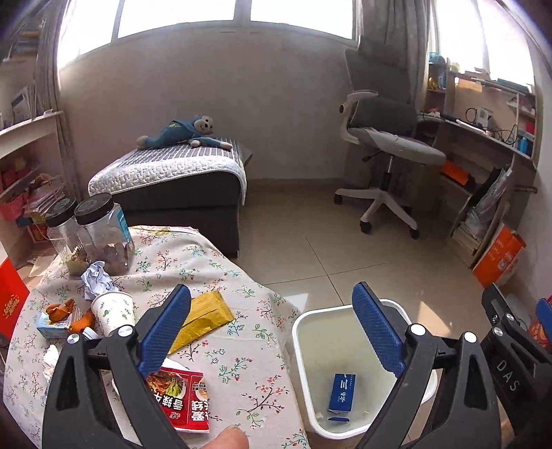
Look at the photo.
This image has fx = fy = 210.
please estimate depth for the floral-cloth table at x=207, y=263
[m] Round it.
0.44 m
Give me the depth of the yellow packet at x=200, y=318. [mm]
289 mm
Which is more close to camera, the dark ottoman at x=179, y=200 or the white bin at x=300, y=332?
The white bin
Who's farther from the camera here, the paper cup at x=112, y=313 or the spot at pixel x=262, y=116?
The spot at pixel x=262, y=116
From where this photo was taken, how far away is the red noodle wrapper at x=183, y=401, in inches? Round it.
7 in
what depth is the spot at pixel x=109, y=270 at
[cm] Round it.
35 cm
